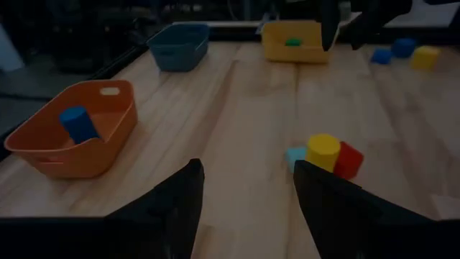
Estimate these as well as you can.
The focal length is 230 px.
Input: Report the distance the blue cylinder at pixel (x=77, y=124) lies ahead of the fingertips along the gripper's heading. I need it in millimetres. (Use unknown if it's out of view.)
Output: roughly 168 mm
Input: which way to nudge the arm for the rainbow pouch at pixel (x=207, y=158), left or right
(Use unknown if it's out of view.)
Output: unknown
